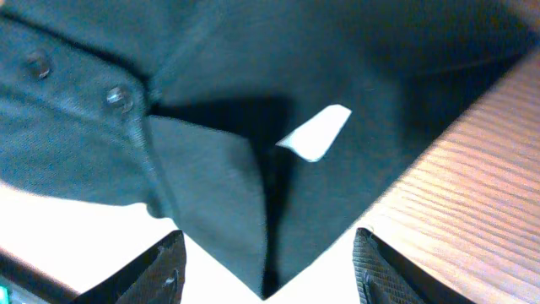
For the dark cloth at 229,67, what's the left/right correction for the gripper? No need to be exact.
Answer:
left: 2cm
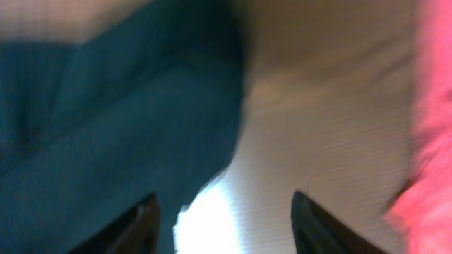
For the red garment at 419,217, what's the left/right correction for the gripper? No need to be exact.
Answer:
right: 17cm
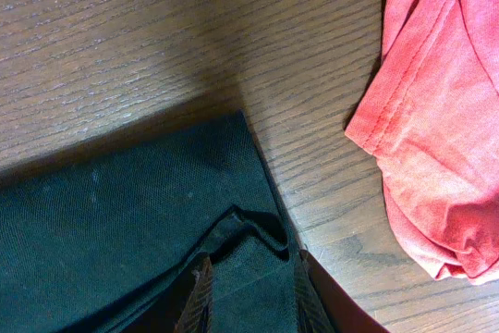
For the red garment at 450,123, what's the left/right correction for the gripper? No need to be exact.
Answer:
right: 11cm
